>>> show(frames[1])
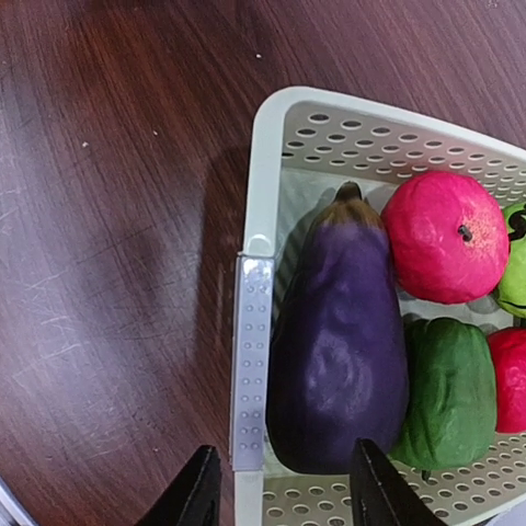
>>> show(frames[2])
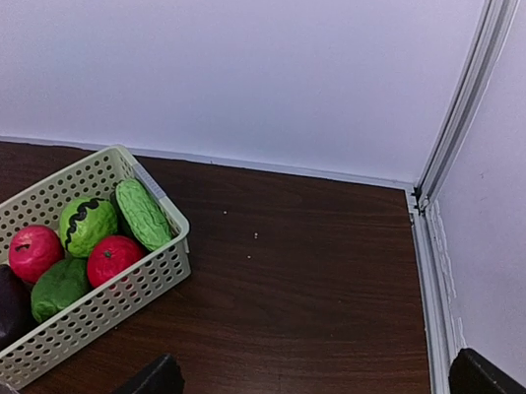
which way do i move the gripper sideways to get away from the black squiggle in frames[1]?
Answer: Left
